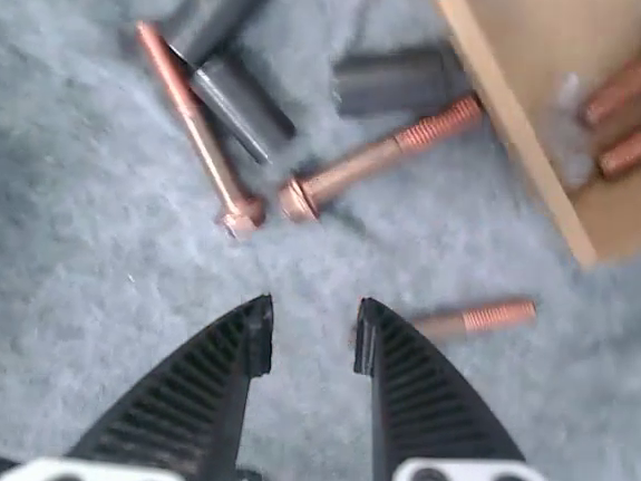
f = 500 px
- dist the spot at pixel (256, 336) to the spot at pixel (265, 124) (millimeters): 87
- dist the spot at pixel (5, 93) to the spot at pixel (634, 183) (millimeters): 219
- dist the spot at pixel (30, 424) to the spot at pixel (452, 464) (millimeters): 230
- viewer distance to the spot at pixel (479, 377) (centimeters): 21
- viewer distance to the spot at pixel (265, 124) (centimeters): 18
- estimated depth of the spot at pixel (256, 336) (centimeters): 11
